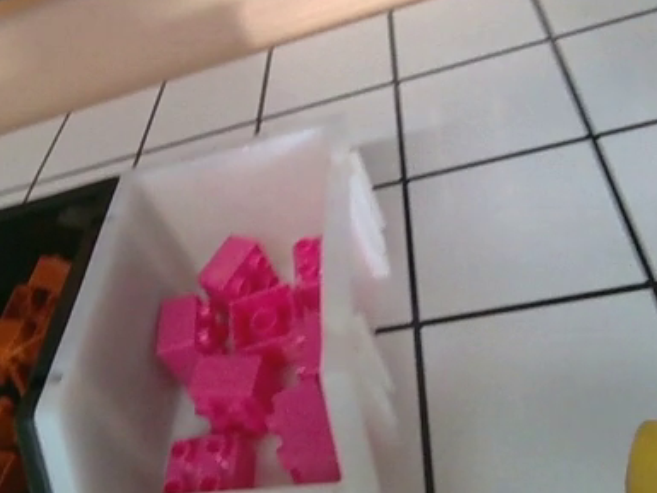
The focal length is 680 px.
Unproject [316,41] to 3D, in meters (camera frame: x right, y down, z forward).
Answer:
(-0.010, -0.162, 0.527)

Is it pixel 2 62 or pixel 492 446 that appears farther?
pixel 2 62

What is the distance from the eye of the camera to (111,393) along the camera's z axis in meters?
0.275

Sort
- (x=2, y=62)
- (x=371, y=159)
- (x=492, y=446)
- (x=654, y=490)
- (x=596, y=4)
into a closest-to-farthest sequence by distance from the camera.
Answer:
(x=654, y=490)
(x=492, y=446)
(x=371, y=159)
(x=596, y=4)
(x=2, y=62)

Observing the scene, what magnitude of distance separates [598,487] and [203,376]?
0.514ft

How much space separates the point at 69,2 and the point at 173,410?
0.373 metres

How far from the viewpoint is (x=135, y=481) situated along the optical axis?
280 millimetres

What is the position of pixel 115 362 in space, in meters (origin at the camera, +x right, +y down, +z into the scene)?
(-0.091, 0.049, 0.282)

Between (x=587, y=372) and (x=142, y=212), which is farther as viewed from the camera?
(x=142, y=212)

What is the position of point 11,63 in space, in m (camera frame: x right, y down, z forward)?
(-0.280, -0.161, 0.567)

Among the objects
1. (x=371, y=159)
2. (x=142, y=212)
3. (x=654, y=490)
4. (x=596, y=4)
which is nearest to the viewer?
(x=654, y=490)

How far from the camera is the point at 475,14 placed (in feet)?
1.564

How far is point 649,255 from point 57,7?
472mm

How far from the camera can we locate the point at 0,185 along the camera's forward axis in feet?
1.790

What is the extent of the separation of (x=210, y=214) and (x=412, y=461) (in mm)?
149

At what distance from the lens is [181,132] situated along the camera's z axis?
503 mm

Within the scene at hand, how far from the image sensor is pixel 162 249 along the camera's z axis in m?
0.336

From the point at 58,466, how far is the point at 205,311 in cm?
10.2

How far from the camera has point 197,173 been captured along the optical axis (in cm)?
31.9

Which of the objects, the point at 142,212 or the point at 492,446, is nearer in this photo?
the point at 492,446

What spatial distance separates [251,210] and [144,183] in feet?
0.181

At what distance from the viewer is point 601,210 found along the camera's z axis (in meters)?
0.326

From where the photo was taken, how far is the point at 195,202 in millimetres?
328
